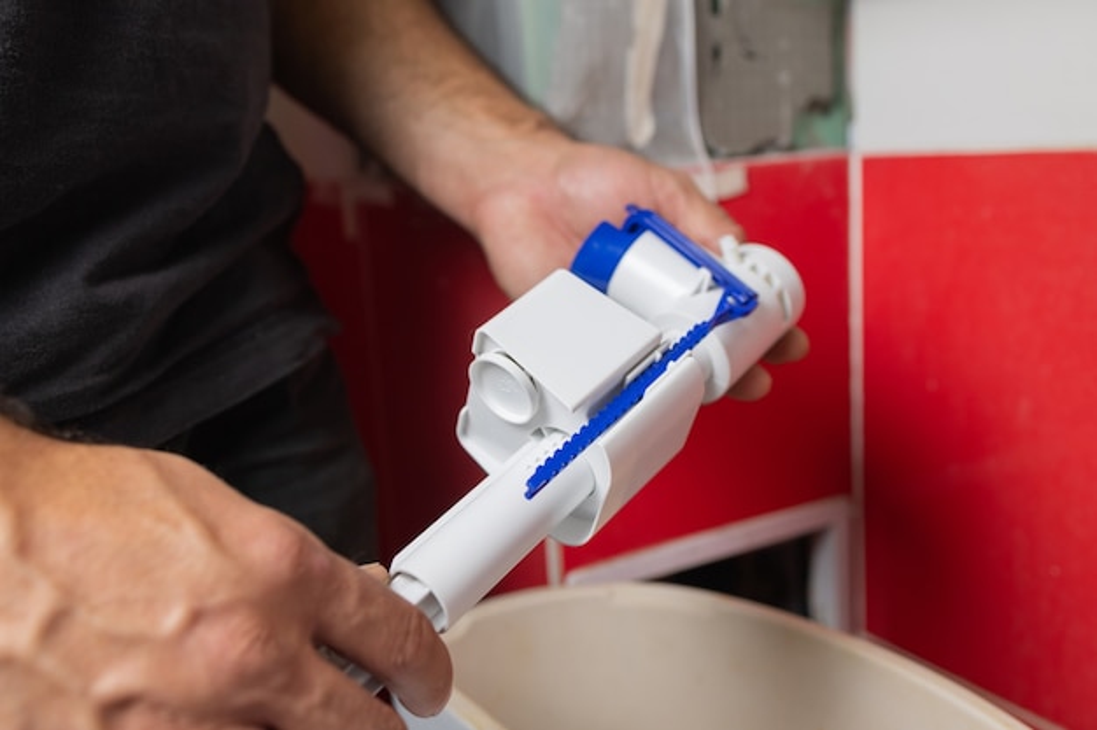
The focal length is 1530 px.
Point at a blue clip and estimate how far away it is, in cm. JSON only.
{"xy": [600, 275], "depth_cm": 66.6}
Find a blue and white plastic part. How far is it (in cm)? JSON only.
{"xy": [593, 394], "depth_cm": 57.2}
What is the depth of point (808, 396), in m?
0.931
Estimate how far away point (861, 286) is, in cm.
92.3
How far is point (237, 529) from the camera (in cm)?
46.2
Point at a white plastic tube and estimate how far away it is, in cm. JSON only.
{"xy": [486, 534], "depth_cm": 53.9}
